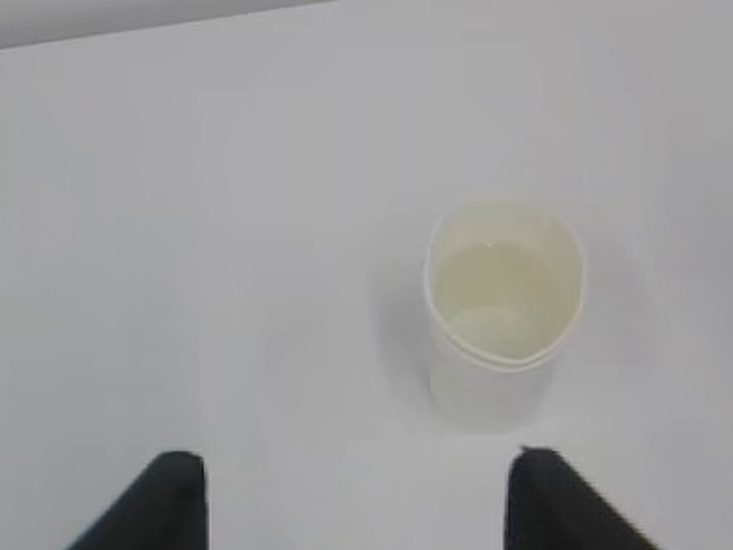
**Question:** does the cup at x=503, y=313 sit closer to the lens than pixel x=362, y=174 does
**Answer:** Yes.

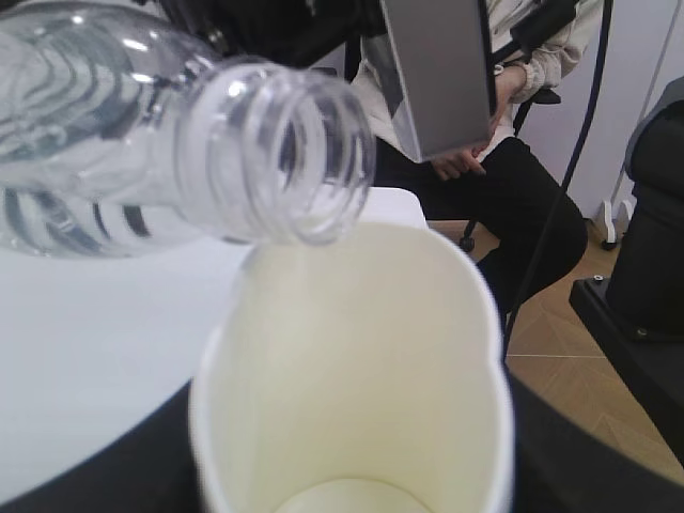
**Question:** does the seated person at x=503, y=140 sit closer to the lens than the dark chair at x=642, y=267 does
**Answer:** No.

